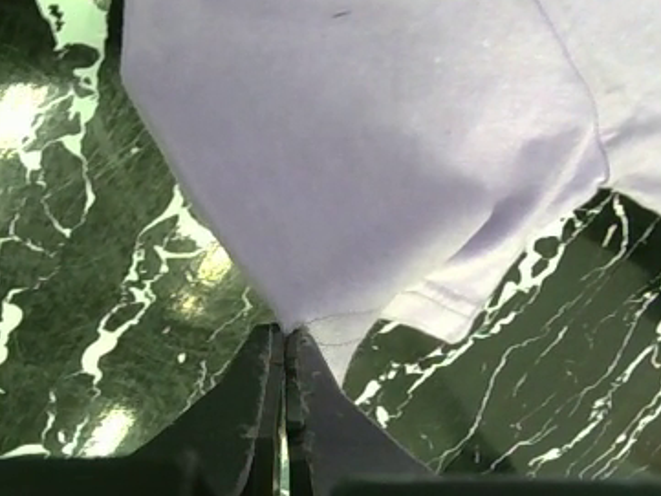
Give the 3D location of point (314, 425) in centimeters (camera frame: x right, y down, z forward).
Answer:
(-0.2, 2.3, 9.3)

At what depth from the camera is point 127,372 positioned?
0.251 m

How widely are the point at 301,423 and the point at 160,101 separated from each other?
13.0 cm

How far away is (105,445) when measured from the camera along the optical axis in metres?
0.265

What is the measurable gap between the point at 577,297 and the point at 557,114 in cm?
11.1

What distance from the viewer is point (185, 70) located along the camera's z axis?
0.198 metres

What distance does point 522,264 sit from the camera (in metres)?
0.312

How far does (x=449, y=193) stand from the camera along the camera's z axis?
257 mm

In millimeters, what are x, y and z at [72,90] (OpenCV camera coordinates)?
(-70, -43, 191)

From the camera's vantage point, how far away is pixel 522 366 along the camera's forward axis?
35.5 centimetres

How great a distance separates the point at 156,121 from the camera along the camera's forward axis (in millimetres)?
201

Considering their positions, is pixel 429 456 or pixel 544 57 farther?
pixel 429 456

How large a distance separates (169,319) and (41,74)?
9.6cm

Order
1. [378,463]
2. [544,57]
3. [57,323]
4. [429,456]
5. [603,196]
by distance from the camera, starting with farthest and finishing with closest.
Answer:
[429,456] > [603,196] > [544,57] > [57,323] > [378,463]

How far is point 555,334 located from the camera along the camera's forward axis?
1.154ft

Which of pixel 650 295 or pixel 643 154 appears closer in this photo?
pixel 643 154

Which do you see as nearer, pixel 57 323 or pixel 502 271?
pixel 57 323

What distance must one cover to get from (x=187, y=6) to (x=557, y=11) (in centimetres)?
12.8

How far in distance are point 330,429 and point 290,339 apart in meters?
0.047

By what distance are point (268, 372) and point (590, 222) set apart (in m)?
0.237

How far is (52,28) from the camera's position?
0.180 metres

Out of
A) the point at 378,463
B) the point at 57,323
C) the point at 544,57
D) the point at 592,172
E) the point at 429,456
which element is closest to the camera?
the point at 378,463

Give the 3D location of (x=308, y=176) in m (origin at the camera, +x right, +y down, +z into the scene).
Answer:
(-0.007, -0.023, 0.231)
